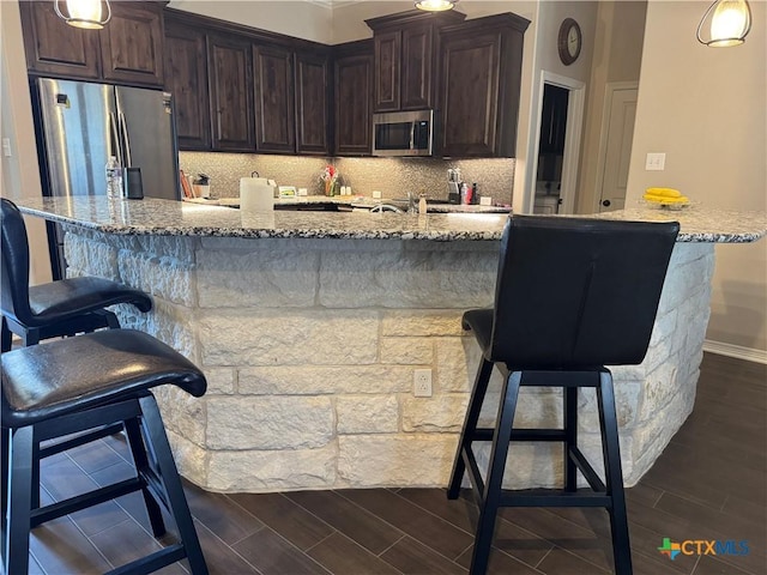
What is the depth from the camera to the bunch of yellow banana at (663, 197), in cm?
258.0
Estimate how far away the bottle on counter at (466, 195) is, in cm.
477.3
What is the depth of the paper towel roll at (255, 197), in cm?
217.6
